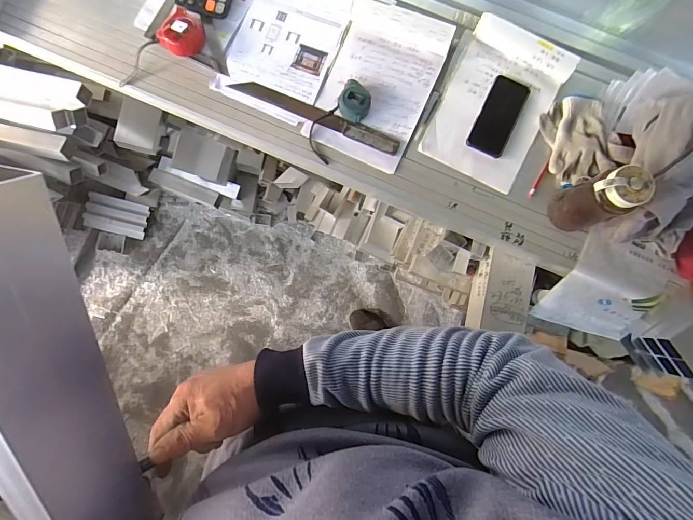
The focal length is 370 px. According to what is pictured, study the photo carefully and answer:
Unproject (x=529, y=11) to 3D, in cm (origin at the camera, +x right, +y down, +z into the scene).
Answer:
(42.9, -58.4, 87.0)

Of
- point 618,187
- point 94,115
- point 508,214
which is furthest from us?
point 94,115

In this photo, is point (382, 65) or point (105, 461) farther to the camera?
point (382, 65)

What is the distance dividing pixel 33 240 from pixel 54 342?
0.061m

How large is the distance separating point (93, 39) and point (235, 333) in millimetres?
908

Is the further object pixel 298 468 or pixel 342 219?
pixel 342 219

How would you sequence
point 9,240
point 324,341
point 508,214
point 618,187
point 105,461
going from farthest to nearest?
point 508,214
point 618,187
point 324,341
point 105,461
point 9,240

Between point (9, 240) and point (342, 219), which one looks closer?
point (9, 240)

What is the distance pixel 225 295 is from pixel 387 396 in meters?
1.073

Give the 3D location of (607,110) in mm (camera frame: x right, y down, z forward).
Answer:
(541, -310, 768)

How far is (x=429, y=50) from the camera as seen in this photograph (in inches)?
29.68

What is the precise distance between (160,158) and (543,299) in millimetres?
1189

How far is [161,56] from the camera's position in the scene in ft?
2.492

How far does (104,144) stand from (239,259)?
1.788 feet

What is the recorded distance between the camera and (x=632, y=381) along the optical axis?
3.935 ft

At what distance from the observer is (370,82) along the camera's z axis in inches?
29.99

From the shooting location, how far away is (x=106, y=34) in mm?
776

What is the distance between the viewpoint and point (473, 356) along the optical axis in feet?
1.126

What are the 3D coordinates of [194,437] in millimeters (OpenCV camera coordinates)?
(-141, 164, 342)

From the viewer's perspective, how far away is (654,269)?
72.2 centimetres

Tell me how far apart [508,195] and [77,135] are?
1.146 m

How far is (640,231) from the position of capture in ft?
2.236

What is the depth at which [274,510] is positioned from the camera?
0.823ft
